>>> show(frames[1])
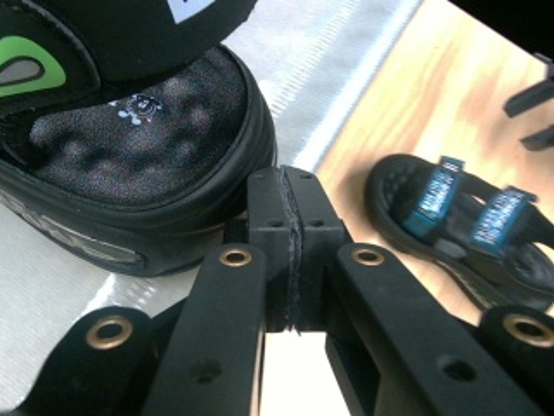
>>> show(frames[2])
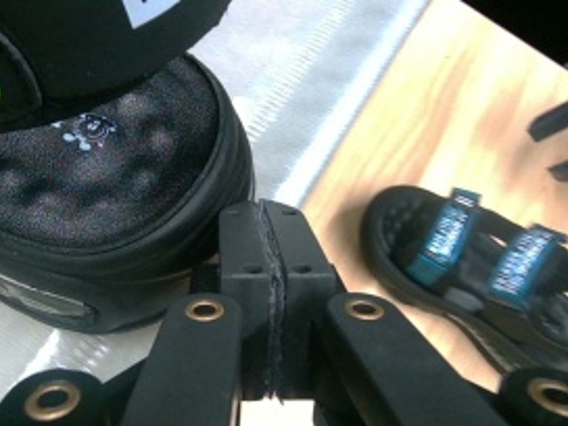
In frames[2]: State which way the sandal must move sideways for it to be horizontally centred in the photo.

Left.

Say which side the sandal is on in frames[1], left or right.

Right.

